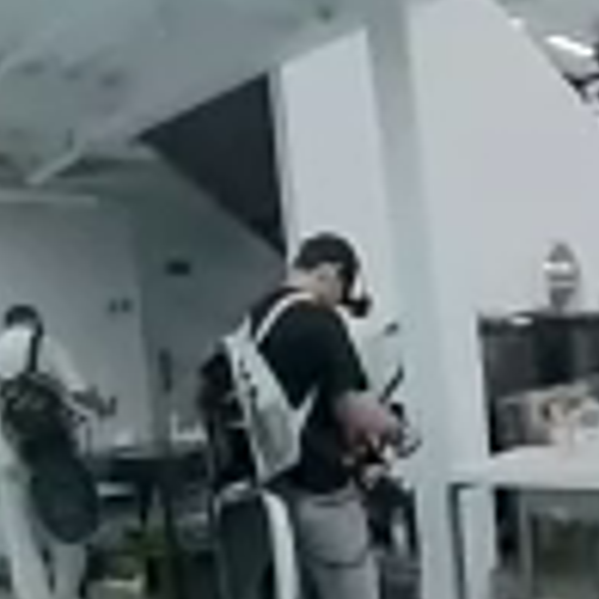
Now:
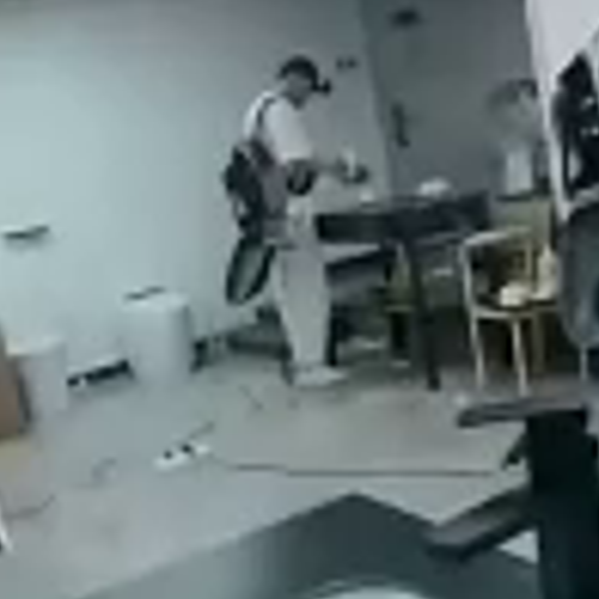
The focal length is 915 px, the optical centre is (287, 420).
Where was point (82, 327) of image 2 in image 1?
out of view
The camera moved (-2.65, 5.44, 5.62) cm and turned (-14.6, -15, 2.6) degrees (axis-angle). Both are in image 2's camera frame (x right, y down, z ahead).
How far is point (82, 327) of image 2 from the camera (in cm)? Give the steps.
Match in image 1: out of view, so can't triangulate
Estimated depth ~ 539.4 cm
